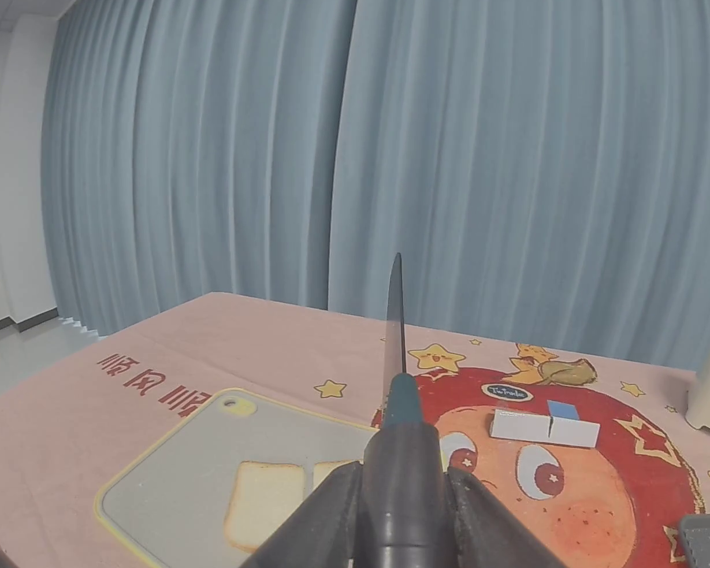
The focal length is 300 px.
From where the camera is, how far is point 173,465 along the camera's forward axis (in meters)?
0.218

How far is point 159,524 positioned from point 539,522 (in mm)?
289

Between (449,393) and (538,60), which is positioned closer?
(449,393)

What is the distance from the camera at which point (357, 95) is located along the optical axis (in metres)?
0.913

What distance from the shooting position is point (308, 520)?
0.191ft

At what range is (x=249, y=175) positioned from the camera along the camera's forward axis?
3.859 ft

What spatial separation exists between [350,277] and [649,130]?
1115mm

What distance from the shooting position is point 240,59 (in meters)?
1.030

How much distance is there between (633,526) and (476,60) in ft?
3.601

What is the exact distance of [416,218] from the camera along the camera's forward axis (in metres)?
0.971

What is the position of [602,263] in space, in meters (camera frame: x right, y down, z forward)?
(0.788, -0.087, 0.773)

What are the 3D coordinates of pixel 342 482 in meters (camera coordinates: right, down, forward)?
(-0.005, 0.054, 0.073)

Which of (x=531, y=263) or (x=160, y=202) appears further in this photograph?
(x=160, y=202)

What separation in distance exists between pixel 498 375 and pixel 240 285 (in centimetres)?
117.3

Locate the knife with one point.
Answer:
(393, 336)

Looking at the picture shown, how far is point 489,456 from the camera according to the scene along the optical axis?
23.2cm

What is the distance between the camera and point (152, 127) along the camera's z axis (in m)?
1.323

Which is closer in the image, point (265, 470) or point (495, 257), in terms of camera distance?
point (265, 470)
